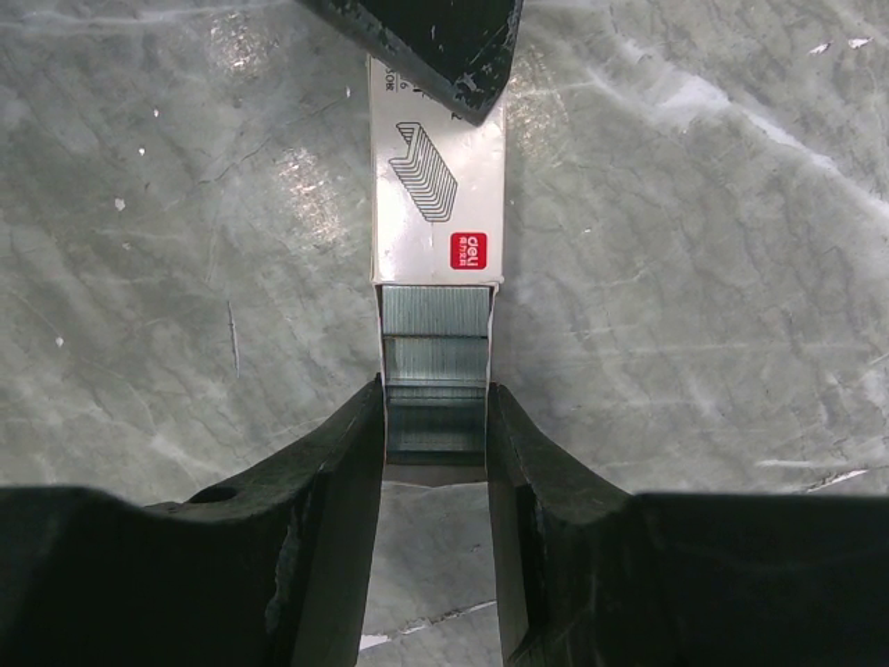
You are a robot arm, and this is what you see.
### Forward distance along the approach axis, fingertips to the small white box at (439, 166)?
approximately 1.1 inches

